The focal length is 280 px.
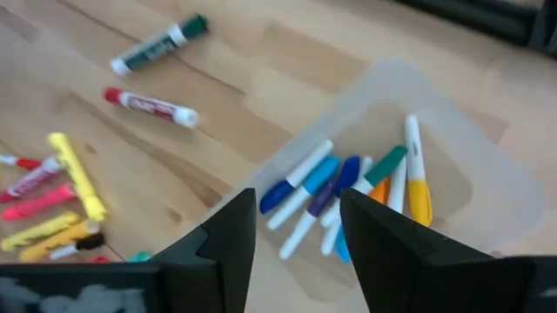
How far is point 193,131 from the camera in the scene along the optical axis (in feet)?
0.969

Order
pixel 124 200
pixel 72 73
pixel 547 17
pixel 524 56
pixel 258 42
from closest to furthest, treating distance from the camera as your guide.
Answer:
1. pixel 547 17
2. pixel 524 56
3. pixel 258 42
4. pixel 124 200
5. pixel 72 73

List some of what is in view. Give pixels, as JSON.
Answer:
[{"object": "clear bin", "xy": [487, 165]}]

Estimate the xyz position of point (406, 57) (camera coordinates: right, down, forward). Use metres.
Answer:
(0.108, -0.081, 0.234)

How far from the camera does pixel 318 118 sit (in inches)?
10.04

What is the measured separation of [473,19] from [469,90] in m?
0.053

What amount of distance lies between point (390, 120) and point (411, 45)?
0.064 metres

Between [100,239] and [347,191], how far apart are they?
12.91 inches

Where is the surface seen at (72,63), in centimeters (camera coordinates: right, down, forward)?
(-25.8, -11.6, 35.4)

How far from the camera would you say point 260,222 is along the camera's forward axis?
0.882 feet

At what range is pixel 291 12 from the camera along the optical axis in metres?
0.267

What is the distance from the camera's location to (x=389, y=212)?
0.082 metres

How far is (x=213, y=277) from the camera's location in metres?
0.056

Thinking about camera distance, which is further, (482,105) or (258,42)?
(258,42)

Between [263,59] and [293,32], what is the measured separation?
0.038m

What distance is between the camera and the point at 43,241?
1.125 ft

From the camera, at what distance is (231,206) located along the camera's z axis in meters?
0.089
